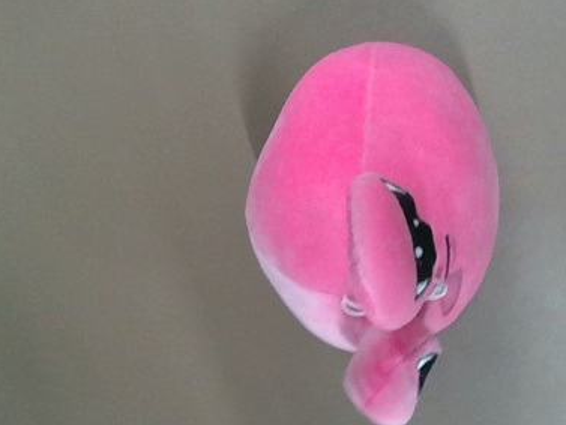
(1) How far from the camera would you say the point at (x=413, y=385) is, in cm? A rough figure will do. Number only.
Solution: 25
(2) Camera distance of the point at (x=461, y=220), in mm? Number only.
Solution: 269
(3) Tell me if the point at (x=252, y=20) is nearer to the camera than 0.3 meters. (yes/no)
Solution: no
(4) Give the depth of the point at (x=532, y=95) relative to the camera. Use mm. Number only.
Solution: 345
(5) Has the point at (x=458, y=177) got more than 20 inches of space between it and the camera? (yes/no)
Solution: no
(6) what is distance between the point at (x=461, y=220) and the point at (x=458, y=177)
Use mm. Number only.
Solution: 20
